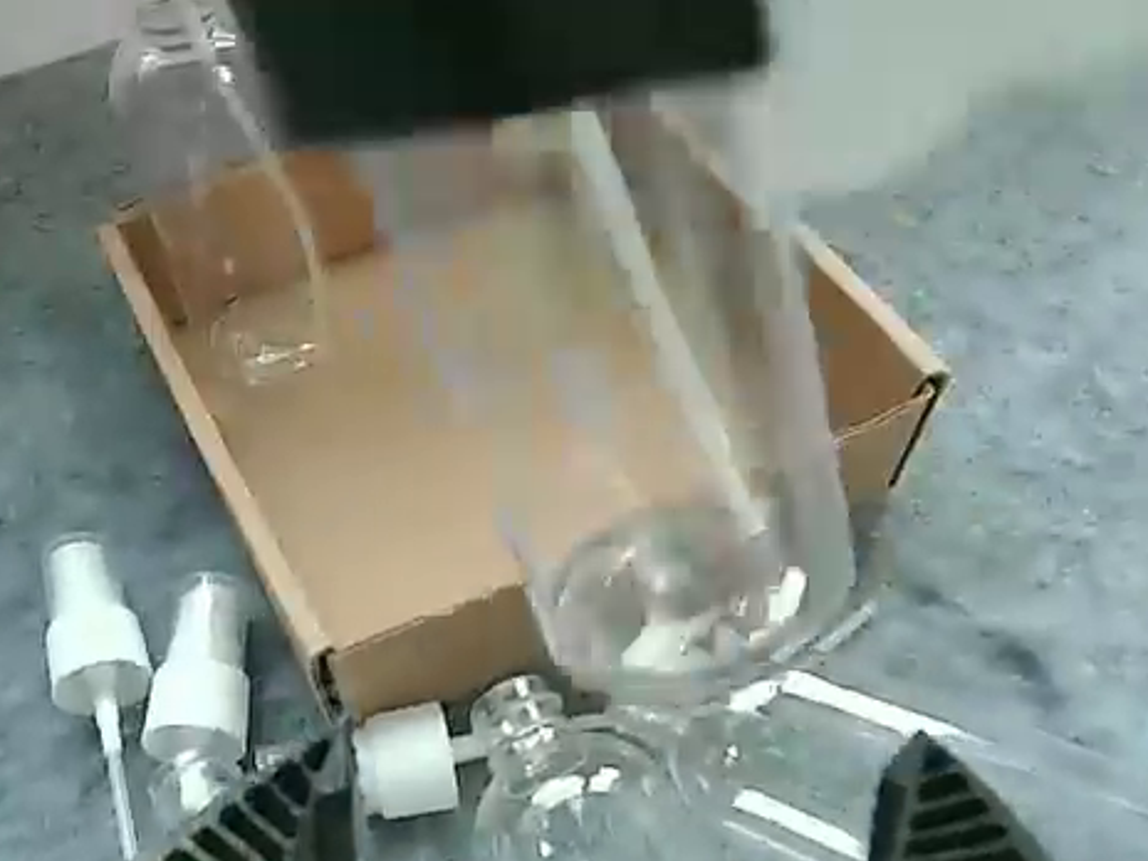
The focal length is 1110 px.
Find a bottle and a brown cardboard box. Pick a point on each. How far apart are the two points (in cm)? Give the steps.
Bottle: at (184, 80), depth ≈ 24.4 cm
Brown cardboard box: at (332, 555), depth ≈ 27.9 cm
Difference across the image ≈ 10.7 cm
Depth difference = 27.9 - 24.4 = 3.5 cm
Distance = √(difference across the image² + depth difference²) = √(10.7² + 3.5²) = 11.3 cm
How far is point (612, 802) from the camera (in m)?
0.239
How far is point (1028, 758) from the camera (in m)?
0.237
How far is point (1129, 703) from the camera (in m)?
0.242
